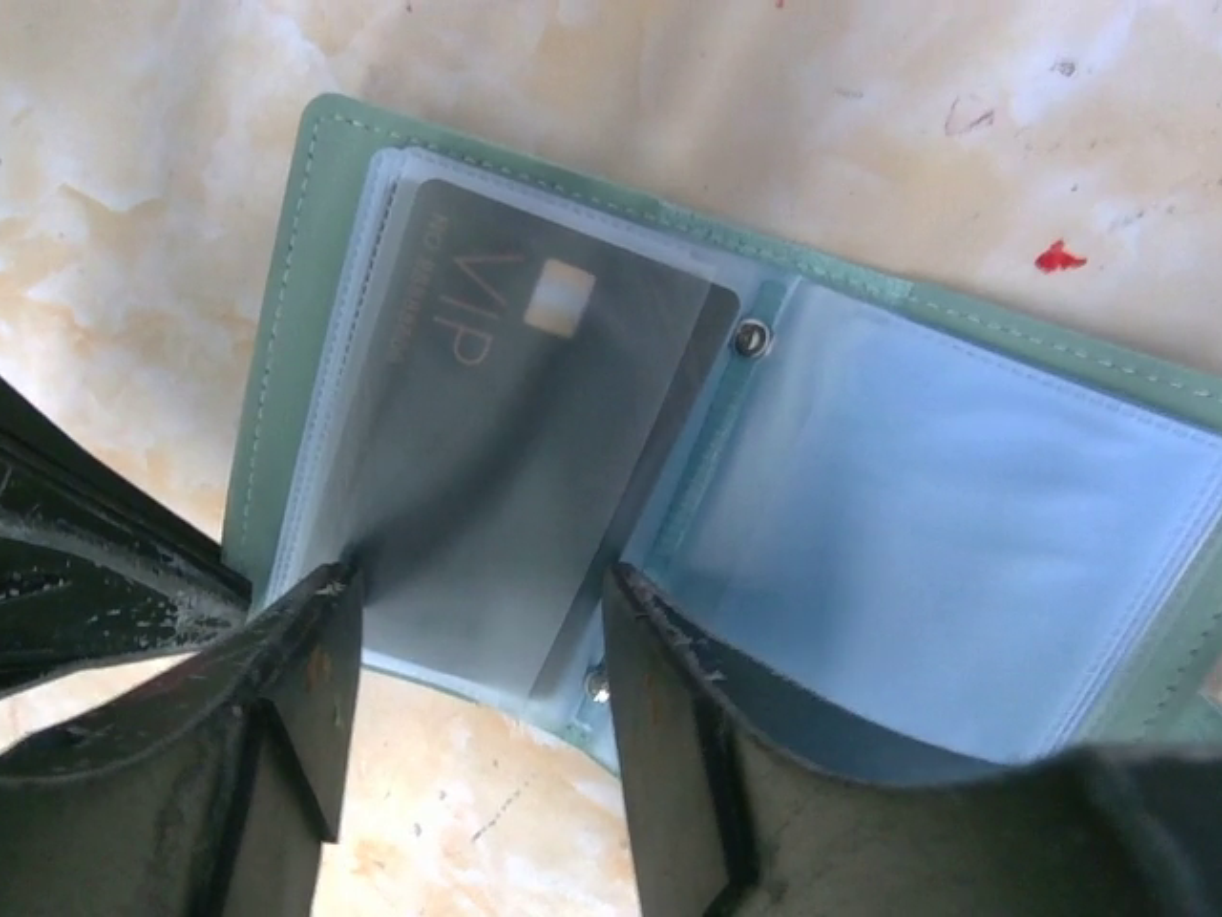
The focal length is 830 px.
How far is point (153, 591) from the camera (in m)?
0.134
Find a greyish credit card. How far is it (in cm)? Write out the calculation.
Position in the image: (535, 323)
Edge pixels: (409, 662), (574, 232)
Size in pixels = √((574 - 409)² + (662 - 232)²) = 461 px
Real size ≈ 8.2 cm
Depth = focal length · real size / size in pixels = 830 · 8.2 / 461 = 14.8 cm
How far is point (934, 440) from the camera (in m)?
0.136
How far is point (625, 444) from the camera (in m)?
0.141
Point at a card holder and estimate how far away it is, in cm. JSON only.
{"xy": [967, 516], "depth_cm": 13.7}
